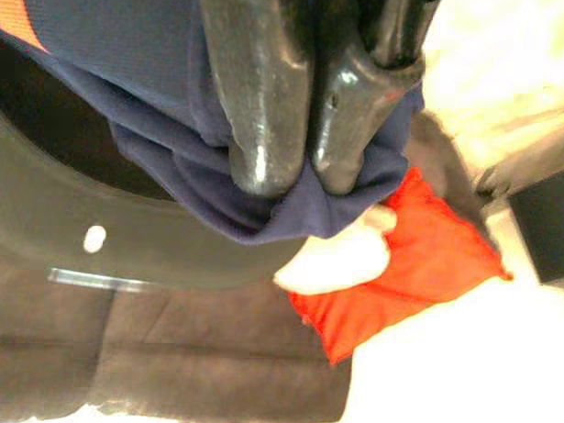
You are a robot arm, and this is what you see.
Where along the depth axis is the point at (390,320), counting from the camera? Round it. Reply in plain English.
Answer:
About 90 centimetres.
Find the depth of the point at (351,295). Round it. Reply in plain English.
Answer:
Estimated at 91 centimetres.
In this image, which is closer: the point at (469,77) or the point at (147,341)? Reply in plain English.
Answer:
The closer one is the point at (147,341).
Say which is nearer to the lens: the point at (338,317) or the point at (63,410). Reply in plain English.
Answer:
The point at (63,410) sits closer.
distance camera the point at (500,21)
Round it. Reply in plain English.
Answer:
That's 88 centimetres.
